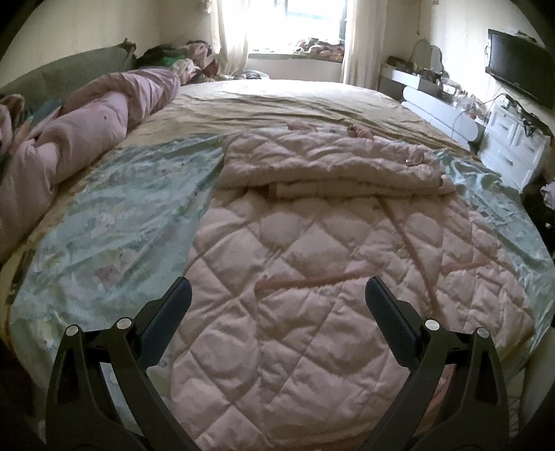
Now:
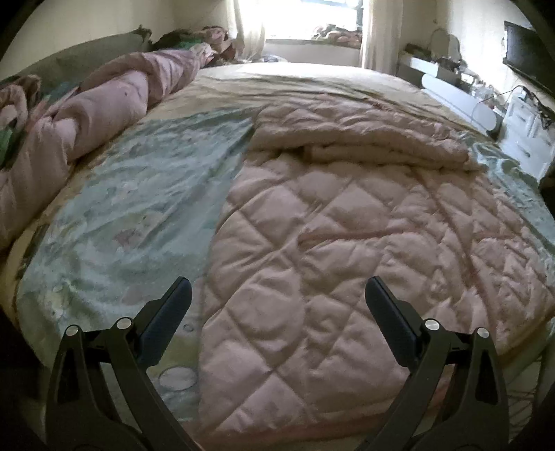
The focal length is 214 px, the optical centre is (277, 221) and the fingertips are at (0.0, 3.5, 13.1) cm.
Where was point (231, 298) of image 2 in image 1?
[195, 342]
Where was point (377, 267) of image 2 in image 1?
[328, 315]
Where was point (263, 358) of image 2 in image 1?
[223, 394]
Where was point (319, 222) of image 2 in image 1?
[276, 269]
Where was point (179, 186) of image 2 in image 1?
[152, 224]
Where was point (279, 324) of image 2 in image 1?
[235, 366]
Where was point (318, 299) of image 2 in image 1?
[270, 345]
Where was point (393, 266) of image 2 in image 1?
[344, 314]
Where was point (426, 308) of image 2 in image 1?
[376, 353]
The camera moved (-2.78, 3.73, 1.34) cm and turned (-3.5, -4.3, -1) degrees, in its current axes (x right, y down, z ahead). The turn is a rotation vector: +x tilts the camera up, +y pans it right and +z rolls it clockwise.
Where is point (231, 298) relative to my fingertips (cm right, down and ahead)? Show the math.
In image 1: (195, 342)
Lens distortion: too large to triangulate
Depth ≈ 15.8 cm
Right of the camera ≈ -3.6 cm
Down from the camera ≈ 6.1 cm
Offset = (right, down, depth) − fingertips = (-3.6, 6.1, 15.8) − (0.0, 3.5, 13.1) = (-3.6, 2.6, 2.7) cm
Between the fingers? no
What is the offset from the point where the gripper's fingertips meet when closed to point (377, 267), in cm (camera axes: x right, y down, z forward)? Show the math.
In image 1: (328, 315)
Lens distortion: too large to triangulate
Depth ≈ 16.9 cm
Right of the camera ≈ 8.7 cm
Down from the camera ≈ 4.0 cm
Offset = (right, down, depth) − fingertips = (8.7, 4.0, 16.9) − (0.0, 3.5, 13.1) = (8.7, 0.5, 3.8) cm
Between the fingers? no
